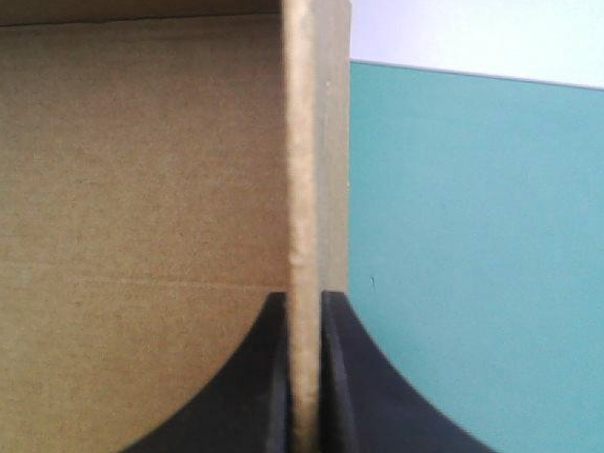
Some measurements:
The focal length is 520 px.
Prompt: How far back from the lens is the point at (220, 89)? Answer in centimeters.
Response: 15 cm

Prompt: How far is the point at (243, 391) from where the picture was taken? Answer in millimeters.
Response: 80 mm

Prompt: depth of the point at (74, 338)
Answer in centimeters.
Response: 17 cm

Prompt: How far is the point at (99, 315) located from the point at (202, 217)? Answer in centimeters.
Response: 5 cm

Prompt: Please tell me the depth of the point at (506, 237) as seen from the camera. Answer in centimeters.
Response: 43 cm

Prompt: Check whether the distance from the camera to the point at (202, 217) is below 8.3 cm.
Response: No

